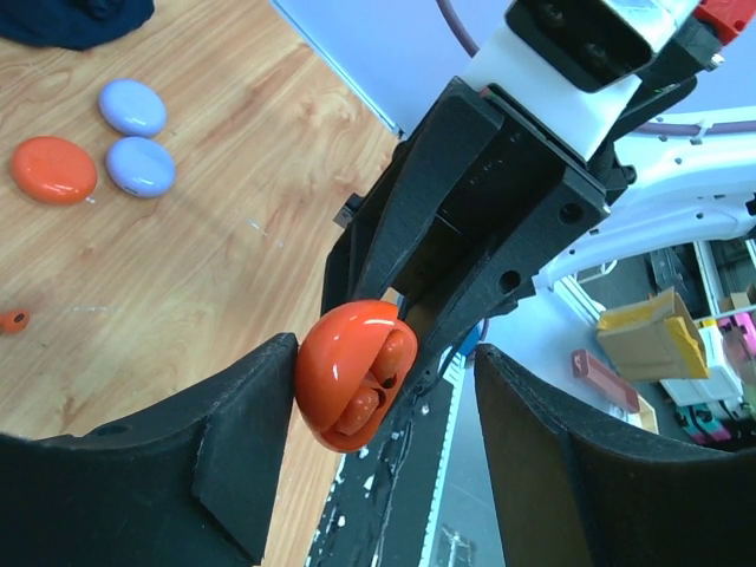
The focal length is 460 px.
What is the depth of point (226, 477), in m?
0.084
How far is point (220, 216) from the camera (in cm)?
41.3
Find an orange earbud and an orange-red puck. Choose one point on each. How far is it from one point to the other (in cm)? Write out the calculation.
Orange earbud: pixel (358, 353), depth ≈ 13.5 cm
Orange-red puck: pixel (51, 168), depth ≈ 31.1 cm
Gap in the image plane ≈ 24.2 cm
Depth gap = 31.1 − 13.5 = 17.6 cm
Total distance = √(gap in the image plane² + depth gap²) = √(24.2² + 17.6²) = 29.9 cm
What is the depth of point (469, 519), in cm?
48.9
